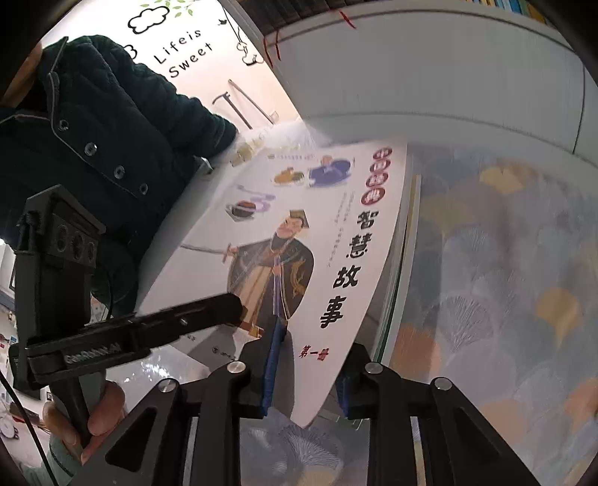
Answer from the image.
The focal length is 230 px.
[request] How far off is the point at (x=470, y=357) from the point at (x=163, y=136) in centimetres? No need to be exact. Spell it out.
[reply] Fifty-five centimetres.
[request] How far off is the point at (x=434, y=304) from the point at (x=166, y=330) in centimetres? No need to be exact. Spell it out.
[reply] Seventeen centimetres.
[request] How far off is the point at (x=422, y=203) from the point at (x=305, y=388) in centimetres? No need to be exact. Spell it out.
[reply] Sixteen centimetres.
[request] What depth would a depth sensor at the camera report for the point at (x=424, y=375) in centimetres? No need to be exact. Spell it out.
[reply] Twelve centimetres.
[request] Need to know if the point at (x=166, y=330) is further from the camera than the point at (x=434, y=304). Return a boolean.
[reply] False
